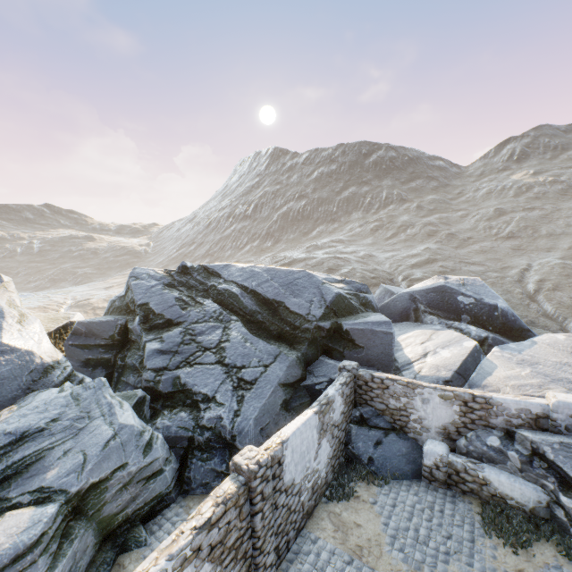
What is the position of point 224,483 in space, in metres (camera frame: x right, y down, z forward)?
(-1.27, 4.12, 5.95)

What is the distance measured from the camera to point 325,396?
952 centimetres

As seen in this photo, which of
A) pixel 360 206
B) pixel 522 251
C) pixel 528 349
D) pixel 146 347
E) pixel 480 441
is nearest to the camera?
pixel 480 441

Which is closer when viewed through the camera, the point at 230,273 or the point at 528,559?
the point at 528,559

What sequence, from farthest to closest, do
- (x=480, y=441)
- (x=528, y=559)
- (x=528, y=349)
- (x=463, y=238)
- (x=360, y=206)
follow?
(x=360, y=206) > (x=463, y=238) > (x=528, y=349) > (x=480, y=441) > (x=528, y=559)

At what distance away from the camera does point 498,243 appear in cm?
4584

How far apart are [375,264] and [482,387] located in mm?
33367

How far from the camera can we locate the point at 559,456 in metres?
7.66

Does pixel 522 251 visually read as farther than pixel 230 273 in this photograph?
Yes

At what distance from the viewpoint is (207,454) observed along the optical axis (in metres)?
9.66

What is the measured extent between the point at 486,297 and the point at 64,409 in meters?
20.6

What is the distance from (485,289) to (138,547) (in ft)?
66.9

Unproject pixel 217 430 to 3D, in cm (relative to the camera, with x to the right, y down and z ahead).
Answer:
(-231, 487, 966)

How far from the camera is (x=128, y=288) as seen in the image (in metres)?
16.1

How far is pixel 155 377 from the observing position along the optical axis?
1099 cm

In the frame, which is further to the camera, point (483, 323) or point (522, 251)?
point (522, 251)

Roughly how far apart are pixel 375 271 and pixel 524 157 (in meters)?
73.7

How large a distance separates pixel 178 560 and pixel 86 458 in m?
4.38

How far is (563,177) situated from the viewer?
6259cm

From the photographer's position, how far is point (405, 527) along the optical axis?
26.2ft

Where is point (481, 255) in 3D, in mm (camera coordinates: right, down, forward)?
(29020, -4582, 42500)

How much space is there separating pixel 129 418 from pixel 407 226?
6053 cm

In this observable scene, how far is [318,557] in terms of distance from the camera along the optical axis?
7301 millimetres
